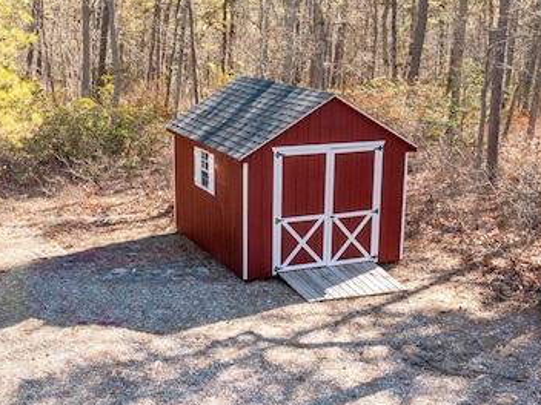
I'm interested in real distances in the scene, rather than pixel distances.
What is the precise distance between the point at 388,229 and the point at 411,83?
9612 mm

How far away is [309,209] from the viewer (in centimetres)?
1164

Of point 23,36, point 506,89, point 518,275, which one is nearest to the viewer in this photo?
point 518,275

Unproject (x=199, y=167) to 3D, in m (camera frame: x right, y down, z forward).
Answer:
(-1.30, -0.62, 12.94)

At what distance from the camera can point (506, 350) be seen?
917 centimetres

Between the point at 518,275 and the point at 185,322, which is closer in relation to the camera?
the point at 185,322

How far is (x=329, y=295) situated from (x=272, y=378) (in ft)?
9.20

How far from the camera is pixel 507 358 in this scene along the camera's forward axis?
8958 millimetres

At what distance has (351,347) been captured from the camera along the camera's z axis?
9.12 meters

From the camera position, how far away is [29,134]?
18313 mm

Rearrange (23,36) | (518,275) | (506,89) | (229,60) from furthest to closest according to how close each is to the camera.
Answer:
(229,60) → (506,89) → (23,36) → (518,275)

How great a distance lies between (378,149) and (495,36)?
27.9 ft

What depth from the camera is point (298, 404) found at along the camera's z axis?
765 cm

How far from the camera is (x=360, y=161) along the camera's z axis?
38.6 ft

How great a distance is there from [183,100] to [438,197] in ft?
59.9

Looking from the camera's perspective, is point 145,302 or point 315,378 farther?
point 145,302

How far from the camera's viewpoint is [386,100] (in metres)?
19.4

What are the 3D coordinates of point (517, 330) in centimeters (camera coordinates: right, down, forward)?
(331, 173, 976)

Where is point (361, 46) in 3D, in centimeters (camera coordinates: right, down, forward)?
(396, -678, 3157)

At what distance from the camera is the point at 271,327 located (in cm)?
967

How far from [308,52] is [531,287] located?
13.0m

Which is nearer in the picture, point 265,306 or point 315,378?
point 315,378

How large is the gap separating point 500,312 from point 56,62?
31564mm
